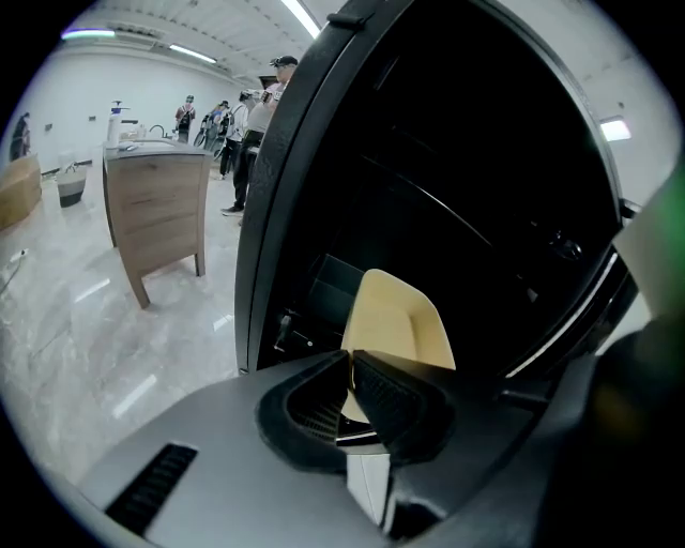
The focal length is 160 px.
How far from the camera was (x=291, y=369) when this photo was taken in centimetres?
7.7

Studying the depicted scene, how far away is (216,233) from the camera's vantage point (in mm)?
1245

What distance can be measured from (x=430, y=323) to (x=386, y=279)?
0.08 metres

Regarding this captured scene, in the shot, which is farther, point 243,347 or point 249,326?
point 243,347

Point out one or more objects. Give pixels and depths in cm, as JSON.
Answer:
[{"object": "container", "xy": [398, 321], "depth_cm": 19.3}]

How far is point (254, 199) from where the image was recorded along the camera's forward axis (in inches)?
3.42

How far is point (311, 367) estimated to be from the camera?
8.0 centimetres

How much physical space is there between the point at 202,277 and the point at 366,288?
1175 mm

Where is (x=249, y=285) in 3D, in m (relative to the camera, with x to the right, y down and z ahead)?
(-0.077, 0.009, 0.120)

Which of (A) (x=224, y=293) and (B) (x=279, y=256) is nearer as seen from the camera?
(B) (x=279, y=256)

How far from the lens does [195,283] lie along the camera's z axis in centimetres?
81.1

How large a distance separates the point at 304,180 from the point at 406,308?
0.19m

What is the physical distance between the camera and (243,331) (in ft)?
0.51

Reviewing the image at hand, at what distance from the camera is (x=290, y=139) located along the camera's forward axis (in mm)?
69

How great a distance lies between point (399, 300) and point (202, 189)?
0.98 m

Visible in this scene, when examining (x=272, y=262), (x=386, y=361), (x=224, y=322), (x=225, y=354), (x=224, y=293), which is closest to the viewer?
(x=386, y=361)

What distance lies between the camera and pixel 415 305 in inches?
7.93

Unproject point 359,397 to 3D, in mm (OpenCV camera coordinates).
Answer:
(10, 88, 98)
